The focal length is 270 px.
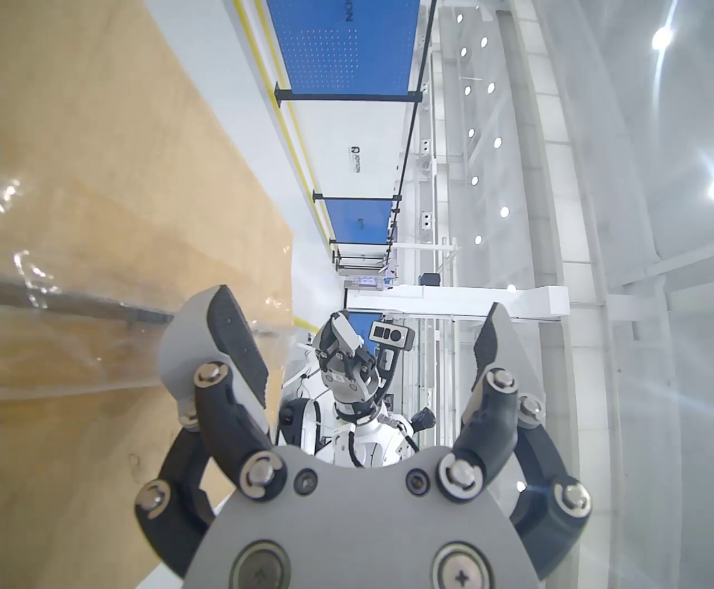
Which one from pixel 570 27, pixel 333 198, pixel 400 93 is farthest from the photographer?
pixel 570 27

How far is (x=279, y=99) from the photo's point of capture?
211.1cm

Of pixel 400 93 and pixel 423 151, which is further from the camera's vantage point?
pixel 423 151

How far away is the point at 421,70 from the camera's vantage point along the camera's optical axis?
1934mm

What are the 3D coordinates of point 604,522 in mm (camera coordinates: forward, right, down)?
(3708, 3793, 3606)

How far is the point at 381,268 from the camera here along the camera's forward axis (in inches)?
259.11

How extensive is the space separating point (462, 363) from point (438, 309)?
5.526 ft

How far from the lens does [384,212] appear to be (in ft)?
12.930

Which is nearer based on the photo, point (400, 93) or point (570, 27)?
point (400, 93)

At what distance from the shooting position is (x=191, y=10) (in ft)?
3.503

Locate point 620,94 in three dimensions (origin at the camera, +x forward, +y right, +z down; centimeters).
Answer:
(383.6, 417.4, -326.5)

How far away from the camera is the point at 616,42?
12.188 feet

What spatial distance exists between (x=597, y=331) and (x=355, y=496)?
5881 mm

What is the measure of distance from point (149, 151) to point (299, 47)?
2.337 m

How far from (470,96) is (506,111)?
1444mm

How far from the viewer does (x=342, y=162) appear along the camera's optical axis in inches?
113.72

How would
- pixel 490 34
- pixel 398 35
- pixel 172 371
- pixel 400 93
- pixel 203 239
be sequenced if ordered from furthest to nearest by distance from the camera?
pixel 490 34 → pixel 400 93 → pixel 398 35 → pixel 203 239 → pixel 172 371

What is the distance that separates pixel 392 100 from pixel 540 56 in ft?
18.404

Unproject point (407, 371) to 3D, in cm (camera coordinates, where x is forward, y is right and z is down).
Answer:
(757.3, 125.6, 216.9)

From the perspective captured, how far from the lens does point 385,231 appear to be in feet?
14.978

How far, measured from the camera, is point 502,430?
0.214 ft

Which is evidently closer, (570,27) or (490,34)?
(570,27)

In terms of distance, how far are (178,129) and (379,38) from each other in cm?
226.2
